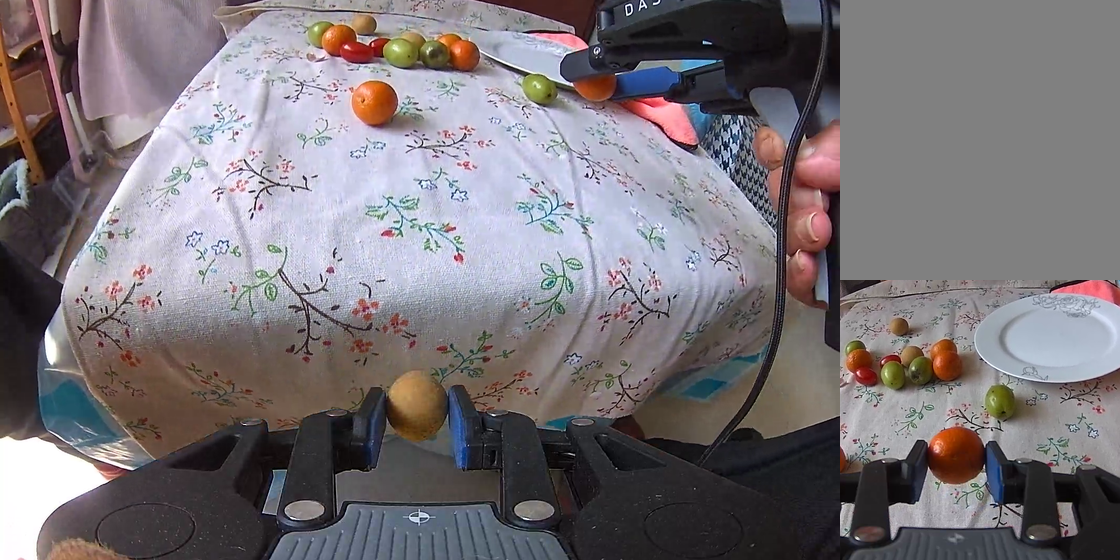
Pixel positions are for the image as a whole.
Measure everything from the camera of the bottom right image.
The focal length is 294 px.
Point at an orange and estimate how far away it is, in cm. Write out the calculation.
Pixel: (956, 455)
Edges: (955, 426), (955, 484)
Apparent size = 484 − 426 = 58 px
True size ≈ 2.8 cm
Depth = focal length × true size / apparent size = 294 × 2.8 / 58 = 14.2 cm
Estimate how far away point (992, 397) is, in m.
0.255
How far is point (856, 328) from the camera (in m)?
0.471
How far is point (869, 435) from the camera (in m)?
0.274
